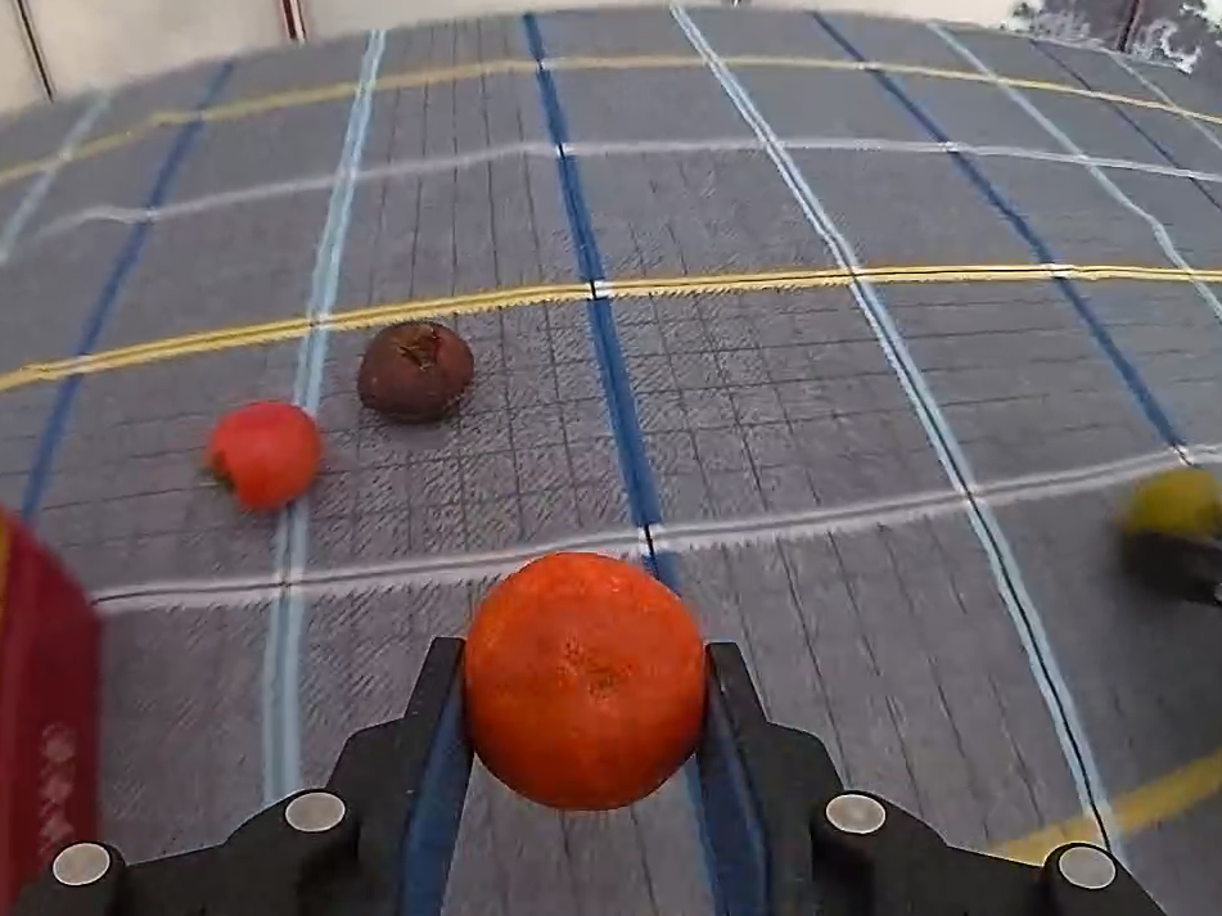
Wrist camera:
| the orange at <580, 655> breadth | 32 mm |
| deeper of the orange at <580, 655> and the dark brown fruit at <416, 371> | the dark brown fruit |
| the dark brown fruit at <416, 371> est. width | 36 mm |
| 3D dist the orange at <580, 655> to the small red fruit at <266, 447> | 147 mm |
